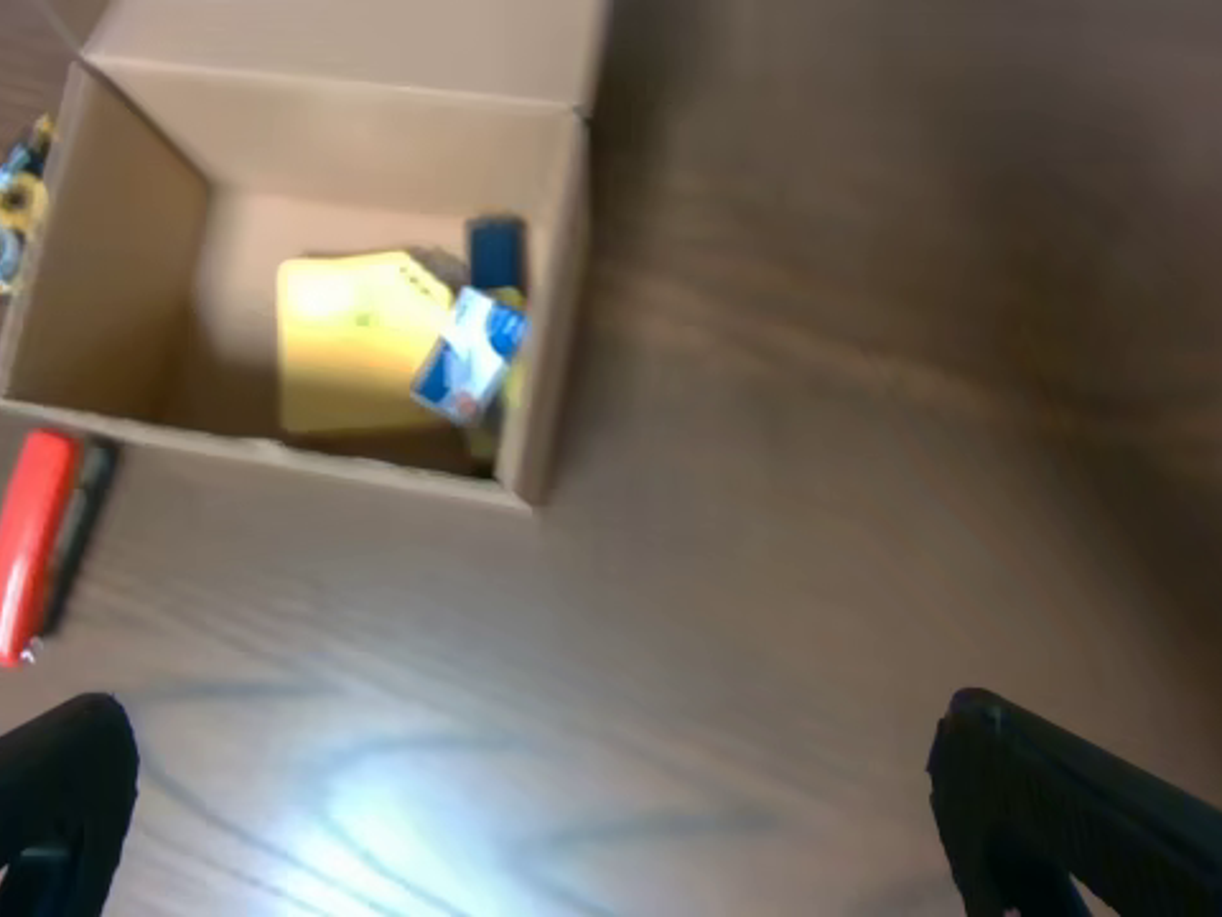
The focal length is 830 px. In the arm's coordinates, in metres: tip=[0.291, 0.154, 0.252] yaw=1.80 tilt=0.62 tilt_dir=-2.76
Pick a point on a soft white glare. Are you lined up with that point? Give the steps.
Soft white glare: pixel (355, 780)
Going straight down, the gripper lands at: (594, 651)
Offset right in the picture ≈ -0.103 m
Offset up in the picture ≈ -0.056 m
Picture right, in the arm's axes = (cos(yaw), sin(yaw)) = (cos(1.80), sin(1.80)) = (-0.227, 0.974)
Picture up, in the arm's axes = (-sin(yaw), cos(yaw)) = (-0.974, -0.227)
Move = offset right * picture right + offset up * picture up = -0.103 * (-0.227, 0.974) + (-0.056) * (-0.974, -0.227) = (0.078, -0.088) m
New position = tip + move = (0.291, 0.154) + (0.078, -0.088) = (0.369, 0.066) m
Length of the move = sqrt(0.078^2 + (-0.088)^2) = 0.118 m
Lined up (within 0.02 m)? 0.118 >= 0.02, so no
